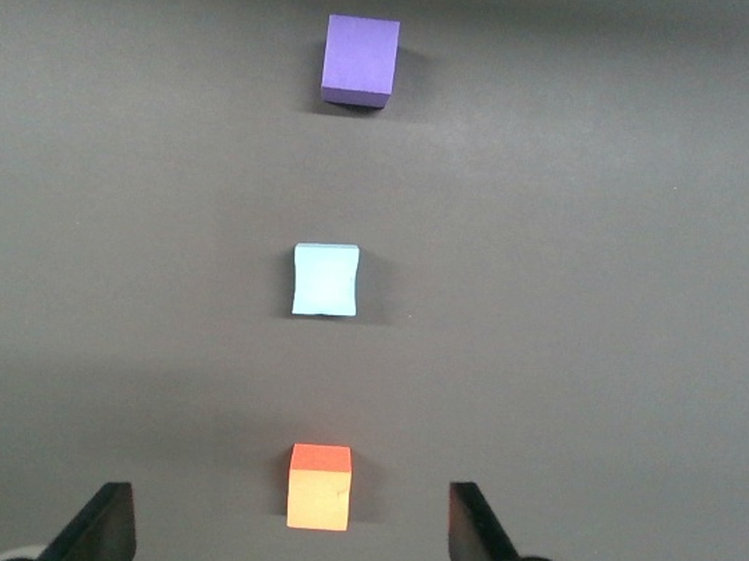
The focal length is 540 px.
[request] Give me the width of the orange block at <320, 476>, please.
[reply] I'd say 5.9 centimeters.
